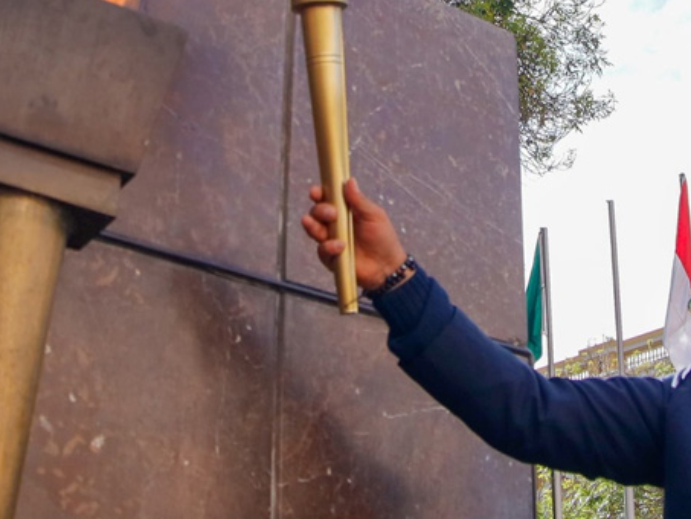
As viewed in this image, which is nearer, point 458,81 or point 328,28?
point 328,28

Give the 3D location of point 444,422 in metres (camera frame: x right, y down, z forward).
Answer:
(0.18, 0.30, 3.02)

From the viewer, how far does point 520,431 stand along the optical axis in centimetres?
266

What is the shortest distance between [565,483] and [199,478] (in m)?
13.9

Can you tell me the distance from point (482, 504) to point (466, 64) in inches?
38.3

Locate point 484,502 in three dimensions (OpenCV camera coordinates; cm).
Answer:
(26, 45, 303)

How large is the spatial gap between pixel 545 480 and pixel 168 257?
1348cm

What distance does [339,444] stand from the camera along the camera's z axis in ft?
9.34

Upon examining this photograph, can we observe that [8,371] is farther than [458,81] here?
No

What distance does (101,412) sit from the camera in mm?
2531

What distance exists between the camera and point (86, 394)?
2521mm

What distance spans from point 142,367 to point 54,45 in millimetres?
552

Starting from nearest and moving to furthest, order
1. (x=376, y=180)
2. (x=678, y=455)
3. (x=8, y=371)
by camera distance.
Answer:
(x=8, y=371), (x=678, y=455), (x=376, y=180)

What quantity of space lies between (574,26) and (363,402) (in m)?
9.41

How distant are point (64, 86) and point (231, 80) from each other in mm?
658

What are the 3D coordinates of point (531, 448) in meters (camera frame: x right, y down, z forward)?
(0.31, 0.31, 2.68)

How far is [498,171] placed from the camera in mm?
3411

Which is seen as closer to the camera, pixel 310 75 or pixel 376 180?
pixel 310 75

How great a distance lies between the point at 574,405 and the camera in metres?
2.72

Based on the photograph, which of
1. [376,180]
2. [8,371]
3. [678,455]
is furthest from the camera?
[376,180]

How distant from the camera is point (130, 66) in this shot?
94.9 inches

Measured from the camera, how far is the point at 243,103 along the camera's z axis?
297cm

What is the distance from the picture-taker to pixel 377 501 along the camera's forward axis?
2.87 m
